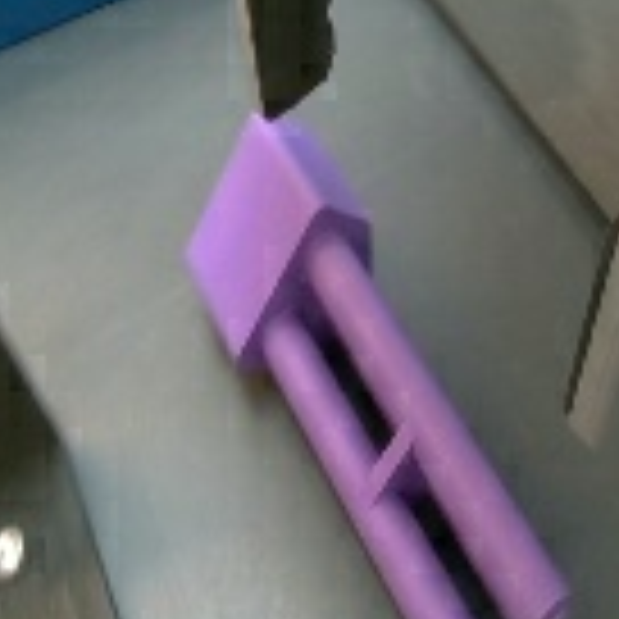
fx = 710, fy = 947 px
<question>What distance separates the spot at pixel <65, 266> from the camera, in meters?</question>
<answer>Close to 0.295 m.</answer>
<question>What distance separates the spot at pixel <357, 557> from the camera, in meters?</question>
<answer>Close to 0.223 m.</answer>
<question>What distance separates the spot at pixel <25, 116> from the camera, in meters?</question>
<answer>Close to 0.341 m.</answer>
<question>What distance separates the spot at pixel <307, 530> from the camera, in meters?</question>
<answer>Close to 0.230 m.</answer>
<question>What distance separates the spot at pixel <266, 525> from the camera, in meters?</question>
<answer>Close to 0.233 m.</answer>
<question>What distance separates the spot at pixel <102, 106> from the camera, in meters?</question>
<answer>Close to 0.339 m.</answer>
